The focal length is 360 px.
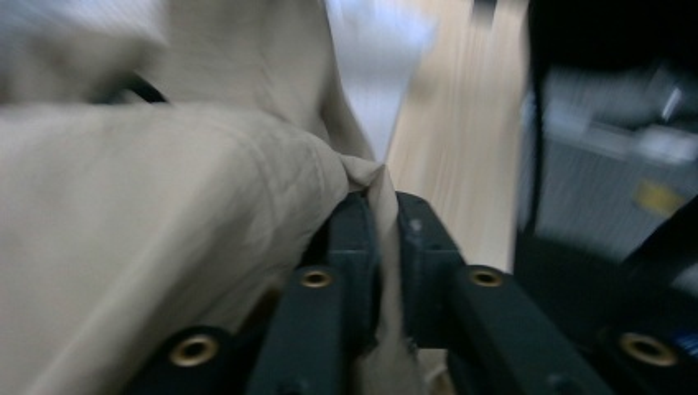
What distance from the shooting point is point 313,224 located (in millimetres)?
91

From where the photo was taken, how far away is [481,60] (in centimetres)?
27.2

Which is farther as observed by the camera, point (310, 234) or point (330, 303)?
point (310, 234)

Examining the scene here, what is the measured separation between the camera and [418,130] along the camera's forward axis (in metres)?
0.235

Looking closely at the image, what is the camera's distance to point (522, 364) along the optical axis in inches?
1.89

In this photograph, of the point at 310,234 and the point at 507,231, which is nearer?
the point at 310,234

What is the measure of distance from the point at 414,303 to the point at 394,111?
0.600 ft

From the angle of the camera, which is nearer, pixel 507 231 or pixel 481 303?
pixel 481 303

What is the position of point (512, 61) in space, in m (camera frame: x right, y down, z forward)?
(0.126, -0.105, 0.274)

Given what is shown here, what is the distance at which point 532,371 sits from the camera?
1.86 inches

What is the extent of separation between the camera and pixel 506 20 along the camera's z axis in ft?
0.973

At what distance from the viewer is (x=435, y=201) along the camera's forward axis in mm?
213

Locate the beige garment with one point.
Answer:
[247,180]

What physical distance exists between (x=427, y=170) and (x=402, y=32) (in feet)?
0.412

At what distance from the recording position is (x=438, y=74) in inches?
10.24

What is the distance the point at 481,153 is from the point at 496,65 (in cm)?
8.6

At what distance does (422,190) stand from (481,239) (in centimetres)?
4.4

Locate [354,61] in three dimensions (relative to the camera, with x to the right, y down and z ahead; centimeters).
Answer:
(0.4, -9.8, 25.7)
